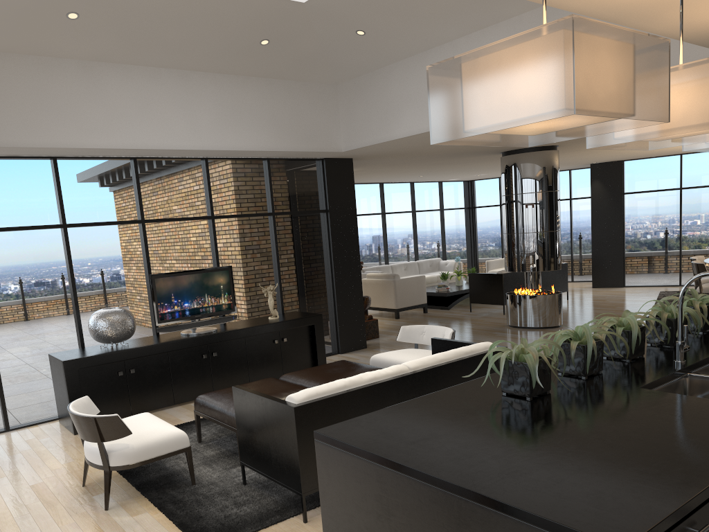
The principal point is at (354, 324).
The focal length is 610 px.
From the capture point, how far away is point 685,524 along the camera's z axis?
1.49 metres

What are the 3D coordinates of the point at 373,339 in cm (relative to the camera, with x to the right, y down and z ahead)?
(30, 24, 966)

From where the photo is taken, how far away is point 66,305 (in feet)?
21.4

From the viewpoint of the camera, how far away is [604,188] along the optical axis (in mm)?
13309

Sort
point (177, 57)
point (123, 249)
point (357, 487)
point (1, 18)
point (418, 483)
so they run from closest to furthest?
point (418, 483)
point (357, 487)
point (1, 18)
point (177, 57)
point (123, 249)

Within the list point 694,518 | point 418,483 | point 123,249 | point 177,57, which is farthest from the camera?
point 123,249

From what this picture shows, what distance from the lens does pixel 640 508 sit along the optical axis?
1.48m

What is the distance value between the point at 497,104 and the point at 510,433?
1.05 metres

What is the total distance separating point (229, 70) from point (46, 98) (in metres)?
1.93

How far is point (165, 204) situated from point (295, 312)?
2.10m

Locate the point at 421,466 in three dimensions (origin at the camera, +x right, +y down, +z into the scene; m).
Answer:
(0.20, 0.42, 1.83)

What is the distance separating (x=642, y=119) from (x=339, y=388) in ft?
8.25

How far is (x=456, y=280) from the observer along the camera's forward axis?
13.2m

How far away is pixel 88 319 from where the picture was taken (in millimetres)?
6689

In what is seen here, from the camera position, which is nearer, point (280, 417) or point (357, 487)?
point (357, 487)

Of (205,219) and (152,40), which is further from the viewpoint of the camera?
(205,219)

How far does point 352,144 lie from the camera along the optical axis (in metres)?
7.63

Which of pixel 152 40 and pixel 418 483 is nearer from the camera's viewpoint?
pixel 418 483

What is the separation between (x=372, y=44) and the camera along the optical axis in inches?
255

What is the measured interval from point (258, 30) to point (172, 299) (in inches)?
115

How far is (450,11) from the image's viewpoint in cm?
563

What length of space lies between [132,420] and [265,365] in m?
2.71

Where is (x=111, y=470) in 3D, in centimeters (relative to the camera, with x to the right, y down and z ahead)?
(-167, 100, 421)
